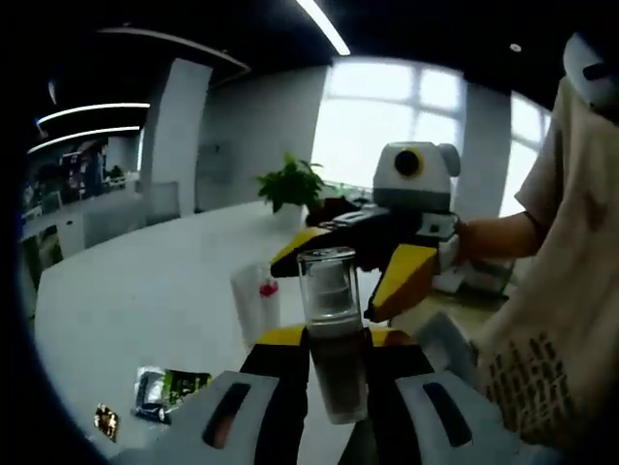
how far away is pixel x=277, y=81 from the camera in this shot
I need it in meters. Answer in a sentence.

It's roughly 2.12 meters from the lens.

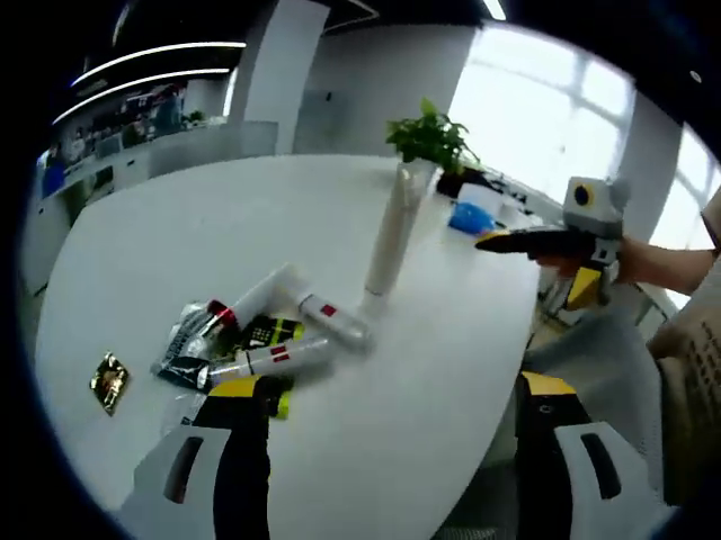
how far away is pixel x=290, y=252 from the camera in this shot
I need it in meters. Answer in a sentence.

It's roughly 0.37 meters from the lens.

